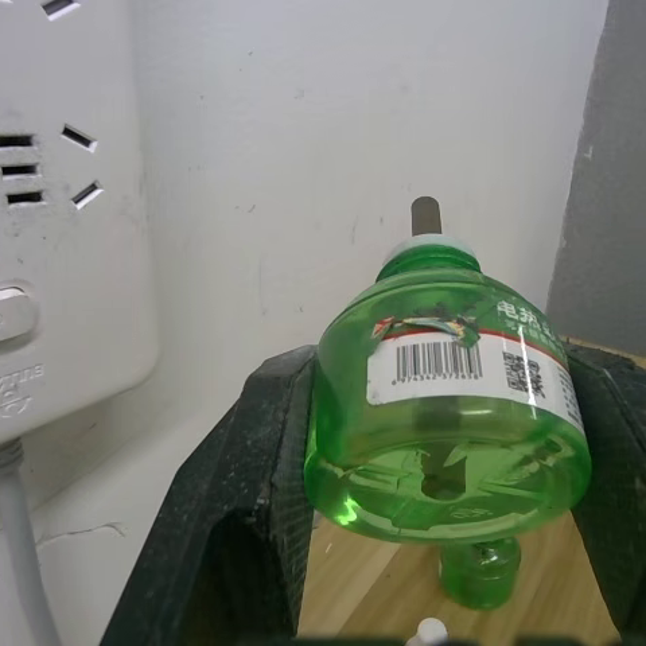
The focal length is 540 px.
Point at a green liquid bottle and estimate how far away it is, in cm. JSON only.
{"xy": [451, 405], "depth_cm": 6.4}
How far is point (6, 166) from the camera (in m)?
0.118
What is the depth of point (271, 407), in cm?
7.3
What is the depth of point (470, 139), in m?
0.390
